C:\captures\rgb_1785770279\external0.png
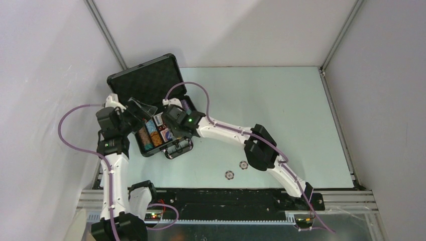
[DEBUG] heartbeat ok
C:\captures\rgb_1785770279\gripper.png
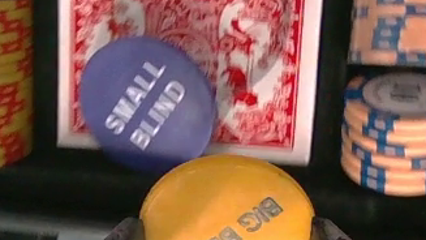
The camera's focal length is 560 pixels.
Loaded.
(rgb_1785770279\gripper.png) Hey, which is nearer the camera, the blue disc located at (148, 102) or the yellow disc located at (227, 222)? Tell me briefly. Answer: I'd say the yellow disc.
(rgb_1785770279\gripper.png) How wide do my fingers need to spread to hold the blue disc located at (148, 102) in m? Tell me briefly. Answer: 0.046 meters or so.
